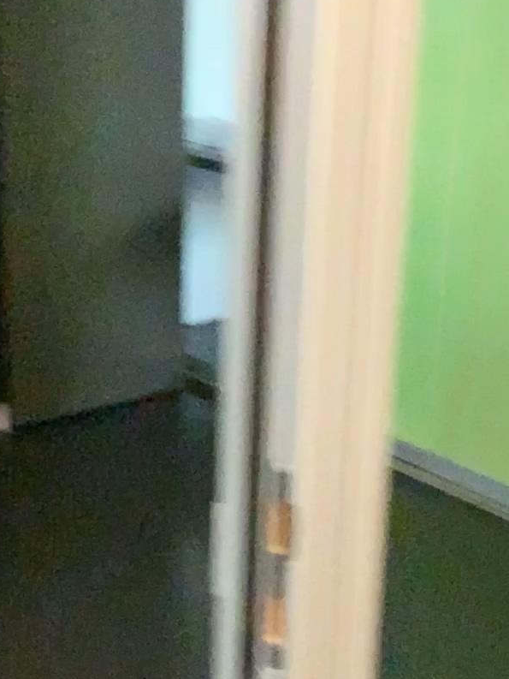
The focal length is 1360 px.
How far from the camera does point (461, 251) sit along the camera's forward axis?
3711 mm

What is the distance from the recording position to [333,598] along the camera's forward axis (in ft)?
3.68

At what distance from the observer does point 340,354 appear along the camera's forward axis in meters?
1.05

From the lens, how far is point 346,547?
3.64ft

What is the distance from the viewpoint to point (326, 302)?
1.05 m

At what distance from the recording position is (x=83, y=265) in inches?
159

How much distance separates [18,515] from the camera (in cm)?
353

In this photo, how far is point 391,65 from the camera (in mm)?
989

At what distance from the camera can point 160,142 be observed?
162 inches
